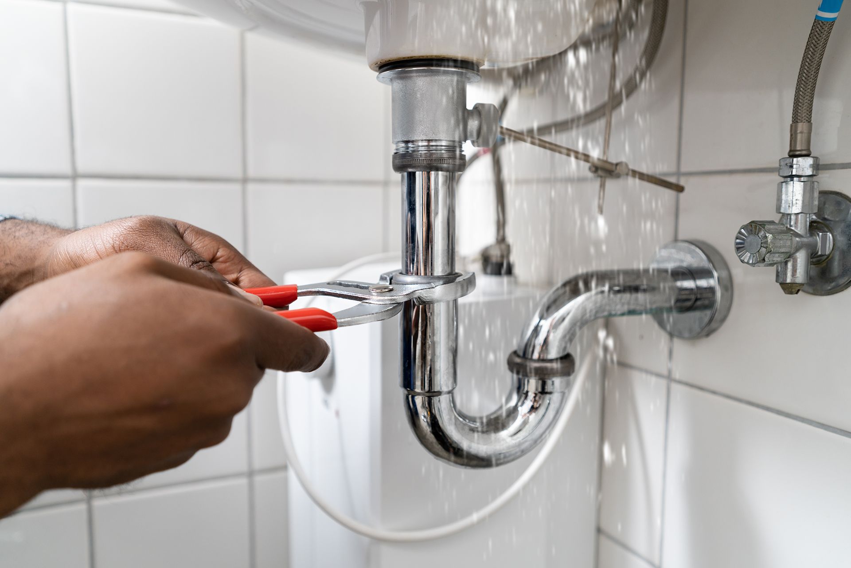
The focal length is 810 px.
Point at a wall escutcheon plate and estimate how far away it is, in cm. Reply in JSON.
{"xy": [700, 270], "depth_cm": 53.4}
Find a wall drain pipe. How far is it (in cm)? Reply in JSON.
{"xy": [433, 261], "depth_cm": 47.1}
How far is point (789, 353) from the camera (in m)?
0.493
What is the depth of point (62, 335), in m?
0.311
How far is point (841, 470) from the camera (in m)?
0.469
